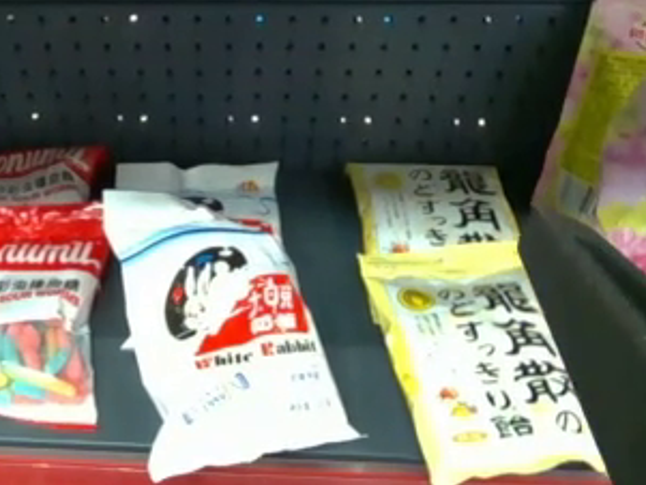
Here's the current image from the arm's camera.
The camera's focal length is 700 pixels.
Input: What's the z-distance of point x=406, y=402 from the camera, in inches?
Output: 19.6 inches or so.
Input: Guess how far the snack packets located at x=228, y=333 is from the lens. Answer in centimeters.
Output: Close to 46.7 centimeters.
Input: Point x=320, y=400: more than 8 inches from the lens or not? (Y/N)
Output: Y.
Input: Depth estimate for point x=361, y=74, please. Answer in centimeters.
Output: Depth: 59.1 centimeters.
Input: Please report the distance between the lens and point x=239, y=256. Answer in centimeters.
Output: Its depth is about 48.6 centimeters.
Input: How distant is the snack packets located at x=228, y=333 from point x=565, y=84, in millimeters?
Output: The distance is about 352 millimeters.
